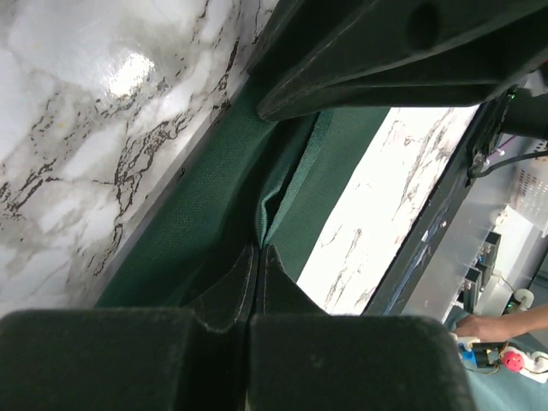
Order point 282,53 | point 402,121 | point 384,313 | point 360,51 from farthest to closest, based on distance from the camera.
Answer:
point 384,313
point 402,121
point 282,53
point 360,51

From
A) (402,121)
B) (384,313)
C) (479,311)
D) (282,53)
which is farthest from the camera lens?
(479,311)

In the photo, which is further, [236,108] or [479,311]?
[479,311]

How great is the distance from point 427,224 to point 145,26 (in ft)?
1.31

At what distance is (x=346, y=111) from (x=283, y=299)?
0.14 m

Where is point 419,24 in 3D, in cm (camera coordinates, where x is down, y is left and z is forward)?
(-3.6, -2.8, 6.5)

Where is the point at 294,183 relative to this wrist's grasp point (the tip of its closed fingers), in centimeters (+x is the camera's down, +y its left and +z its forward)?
(-3.1, -1.5, 1.6)

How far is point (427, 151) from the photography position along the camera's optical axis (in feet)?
1.08

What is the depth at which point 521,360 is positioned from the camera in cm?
72.4

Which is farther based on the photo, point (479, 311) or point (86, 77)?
point (479, 311)

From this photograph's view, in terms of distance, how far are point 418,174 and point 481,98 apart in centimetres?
23.4

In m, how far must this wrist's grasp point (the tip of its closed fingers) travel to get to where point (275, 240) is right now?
0.03

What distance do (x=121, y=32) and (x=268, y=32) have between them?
4.7 centimetres

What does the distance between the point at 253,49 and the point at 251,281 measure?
9.4 centimetres

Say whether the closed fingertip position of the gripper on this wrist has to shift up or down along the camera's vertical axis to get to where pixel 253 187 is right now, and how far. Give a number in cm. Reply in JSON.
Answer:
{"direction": "up", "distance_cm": 2.9}

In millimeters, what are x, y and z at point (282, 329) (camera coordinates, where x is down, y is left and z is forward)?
(11, -1, 32)

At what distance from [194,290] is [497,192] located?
0.77 metres

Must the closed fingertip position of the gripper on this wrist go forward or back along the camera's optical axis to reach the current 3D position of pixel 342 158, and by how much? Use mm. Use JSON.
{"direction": "forward", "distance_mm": 58}

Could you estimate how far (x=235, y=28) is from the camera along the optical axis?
5.07 inches

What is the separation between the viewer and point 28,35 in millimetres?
86

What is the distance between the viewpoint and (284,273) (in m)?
0.10

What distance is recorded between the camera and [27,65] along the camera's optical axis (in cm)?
8.8

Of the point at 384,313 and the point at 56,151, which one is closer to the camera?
the point at 56,151

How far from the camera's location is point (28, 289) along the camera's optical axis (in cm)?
10.8

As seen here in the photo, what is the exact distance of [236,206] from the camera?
0.15 meters

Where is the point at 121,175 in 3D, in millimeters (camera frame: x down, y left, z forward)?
(-12, 54, 117)

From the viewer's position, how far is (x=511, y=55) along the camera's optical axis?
0.08 metres
